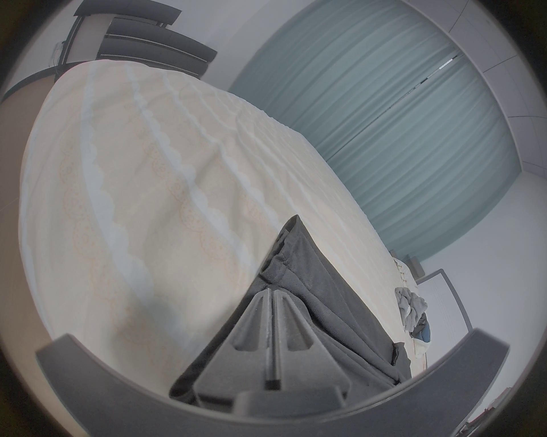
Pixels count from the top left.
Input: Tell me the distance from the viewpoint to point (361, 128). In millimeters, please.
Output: Around 1171 mm
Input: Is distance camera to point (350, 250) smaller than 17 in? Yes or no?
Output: Yes
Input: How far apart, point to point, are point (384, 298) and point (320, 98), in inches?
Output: Around 68.0 in
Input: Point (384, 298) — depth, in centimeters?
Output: Around 36.1 cm
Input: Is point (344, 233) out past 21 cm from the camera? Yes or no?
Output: Yes
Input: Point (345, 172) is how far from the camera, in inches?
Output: Around 55.2 in
